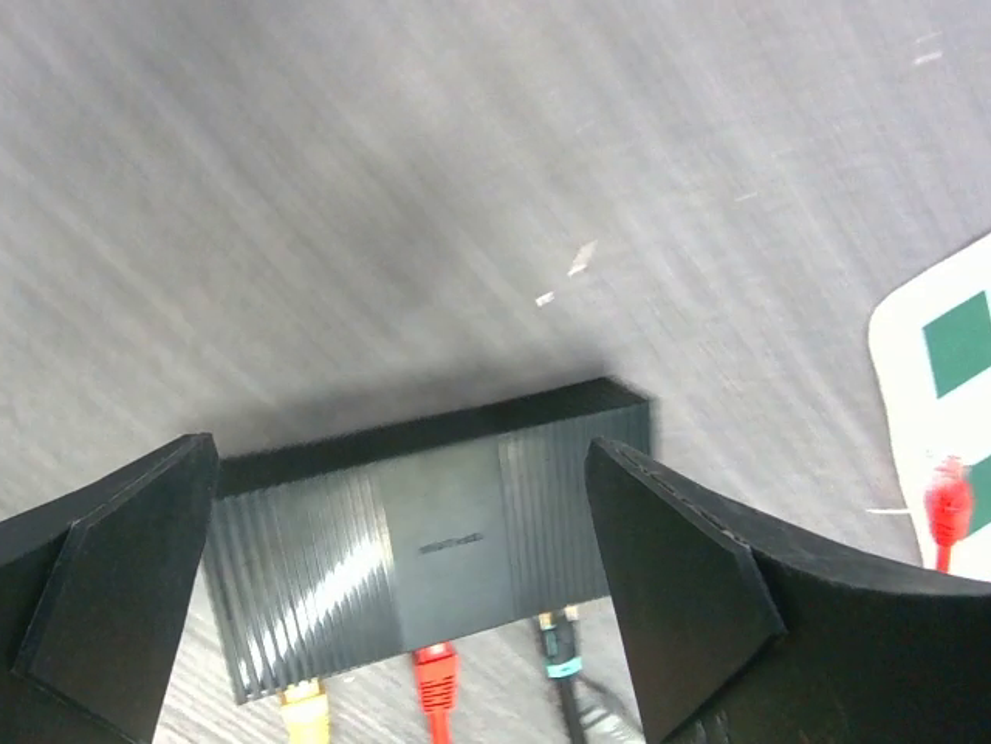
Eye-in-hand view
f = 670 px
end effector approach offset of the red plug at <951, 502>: 5.8 cm
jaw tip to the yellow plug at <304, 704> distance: 10.8 cm
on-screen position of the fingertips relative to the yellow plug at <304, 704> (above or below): Above
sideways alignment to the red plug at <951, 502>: Right by 23.6 cm
